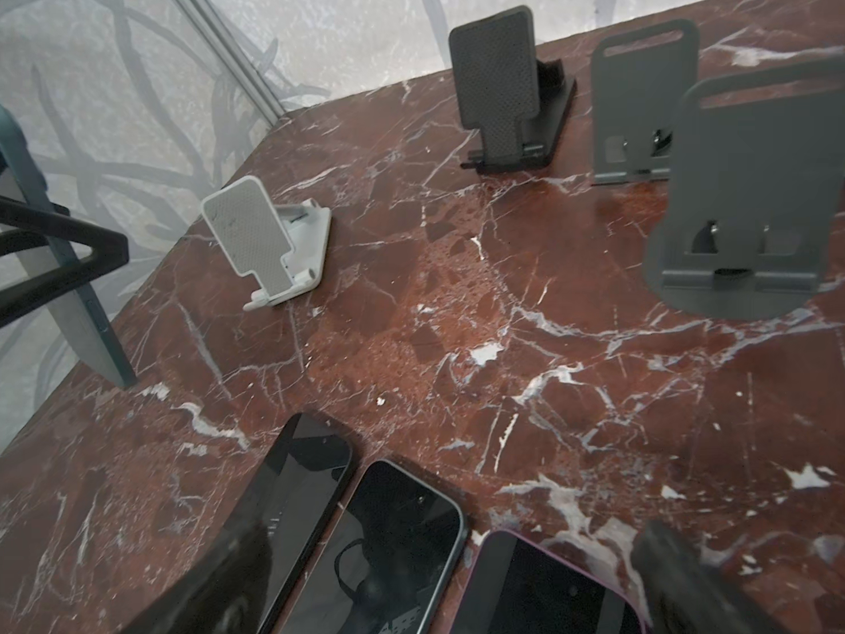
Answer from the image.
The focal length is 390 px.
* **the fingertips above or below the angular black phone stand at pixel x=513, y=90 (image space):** below
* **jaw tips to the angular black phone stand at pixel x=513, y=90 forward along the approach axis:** 27 cm
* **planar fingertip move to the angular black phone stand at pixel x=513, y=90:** 5 cm right / 10 cm up
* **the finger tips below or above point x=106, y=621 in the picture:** above
